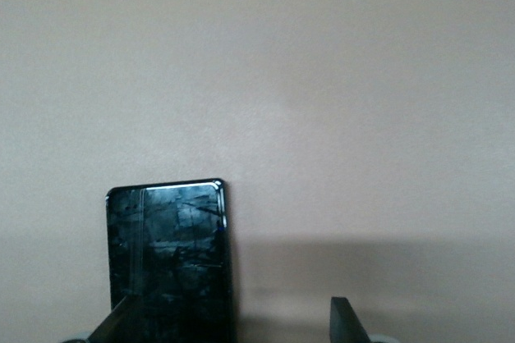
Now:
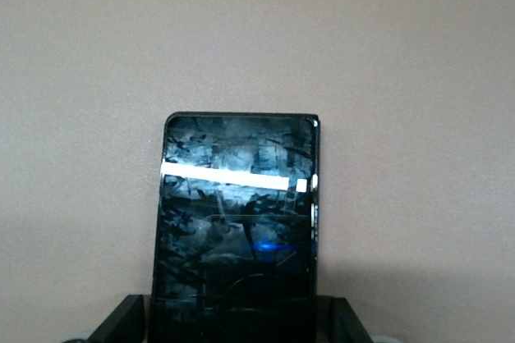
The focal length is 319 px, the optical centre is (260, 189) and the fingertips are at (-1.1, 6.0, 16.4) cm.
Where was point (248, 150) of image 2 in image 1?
[170, 213]
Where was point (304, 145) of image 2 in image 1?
[211, 204]
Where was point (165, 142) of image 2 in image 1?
[107, 213]
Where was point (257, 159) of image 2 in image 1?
[177, 219]
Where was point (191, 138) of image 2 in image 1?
[126, 208]
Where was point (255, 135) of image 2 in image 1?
[174, 201]
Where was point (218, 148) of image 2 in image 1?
[147, 214]
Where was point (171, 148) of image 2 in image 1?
[112, 218]
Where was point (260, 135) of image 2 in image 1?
[178, 200]
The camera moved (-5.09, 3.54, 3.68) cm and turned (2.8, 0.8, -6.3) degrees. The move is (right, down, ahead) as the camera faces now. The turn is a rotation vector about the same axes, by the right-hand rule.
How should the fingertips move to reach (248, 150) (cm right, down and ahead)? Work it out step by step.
Same point in image 1: (170, 213)
Lens distortion: small
Without the rotation = (170, 213) rotated by (-2.8, -0.8, 6.3) degrees = (162, 218)
Shift in x = 162 - 248 = -86 px
Pixels from centre = 162 - 260 = -98 px
Depth = (focal length * move right - pixels from centre * move ahead) / shift = (319 * (-5.09) - (-98) * 3.68) / (-86) = (-1623.71 - (-360.64)) / (-86) = -1263.07 / (-86) = 14.7 cm
Right of the camera = (x - centre x) * depth / focal length = (248 - 260) * 14.7 / 319 = -0.6 cm
Down from the camera = (y - centre y) * depth / focal length = (150 - 189) * 14.7 / 319 = -1.8 cm
From the fingertips = (right, down, depth) - fingertips = (-0.6, -1.8, 14.7) - (-1.1, 6.0, 16.4) = (0.5, -7.8, -1.7) cm
Between the fingers? no
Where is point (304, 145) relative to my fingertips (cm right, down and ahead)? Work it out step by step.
Same point in image 1: (211, 204)
Lens distortion: small
Without the rotation = (211, 204) rotated by (-2.8, -0.8, 6.3) degrees = (204, 214)
Shift in x = 204 - 304 = -100 px
Pixels from centre = 204 - 260 = -56 px
Depth = (focal length * move right - pixels from centre * move ahead) / shift = (319 * (-5.09) - (-56) * 3.68) / (-100) = (-1623.71 - (-206.08)) / (-100) = -1417.63 / (-100) = 14.2 cm
Right of the camera = (x - centre x) * depth / focal length = (304 - 260) * 14.2 / 319 = 2.0 cm
Down from the camera = (y - centre y) * depth / focal length = (145 - 189) * 14.2 / 319 = -2.0 cm
From the fingertips = (right, down, depth) - fingertips = (2.0, -2.0, 14.2) - (-1.1, 6.0, 16.4) = (3.1, -8.0, -2.2) cm
Between the fingers? no
